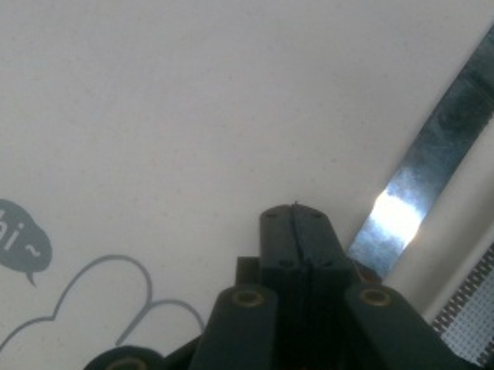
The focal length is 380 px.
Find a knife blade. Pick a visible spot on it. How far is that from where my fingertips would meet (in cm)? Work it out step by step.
Where the fingertips would meet: pixel (286, 231), depth ≈ 11.2 cm
Knife blade: pixel (445, 138), depth ≈ 11.3 cm
Ahead = object depth - fingertip depth = 11.3 - 11.2 = 0.1 cm
Right of the fingertips ≈ 4.8 cm
Down from the fingertips ≈ -2.8 cm
Straight-line distance = sqrt(ahead^2 + right^2 + down^2) = sqrt(0.1^2 + 4.8^2 + (-2.8)^2) = 5.6 cm
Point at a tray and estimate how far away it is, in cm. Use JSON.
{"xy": [149, 112], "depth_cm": 12.8}
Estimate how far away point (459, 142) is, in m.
0.113
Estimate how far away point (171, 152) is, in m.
0.125
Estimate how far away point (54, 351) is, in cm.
11.9
